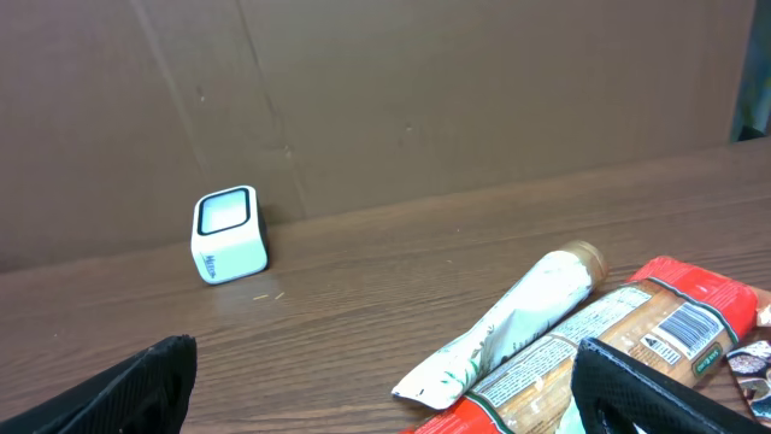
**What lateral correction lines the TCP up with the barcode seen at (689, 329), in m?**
Right: 0.213 m.

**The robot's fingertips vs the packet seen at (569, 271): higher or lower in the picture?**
Lower.

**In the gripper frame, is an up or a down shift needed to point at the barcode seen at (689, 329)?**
Down.

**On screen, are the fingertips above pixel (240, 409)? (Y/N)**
Y.

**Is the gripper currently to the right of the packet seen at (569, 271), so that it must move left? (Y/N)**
N.

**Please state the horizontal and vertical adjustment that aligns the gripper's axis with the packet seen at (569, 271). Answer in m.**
Right: 0.158 m, down: 0.110 m.

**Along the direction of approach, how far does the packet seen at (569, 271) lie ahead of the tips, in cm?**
21.0 cm.

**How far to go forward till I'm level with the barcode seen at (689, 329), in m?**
0.141 m.

